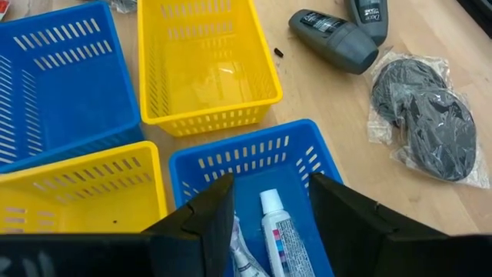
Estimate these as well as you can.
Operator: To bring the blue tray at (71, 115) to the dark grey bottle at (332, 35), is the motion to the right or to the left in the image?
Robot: Right.
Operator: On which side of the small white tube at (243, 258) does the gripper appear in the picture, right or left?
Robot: Right.
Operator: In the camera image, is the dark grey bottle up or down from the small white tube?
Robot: Up.
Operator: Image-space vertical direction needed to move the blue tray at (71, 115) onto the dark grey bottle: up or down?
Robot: Up.
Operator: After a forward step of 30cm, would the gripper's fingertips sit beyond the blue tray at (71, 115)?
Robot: Yep.
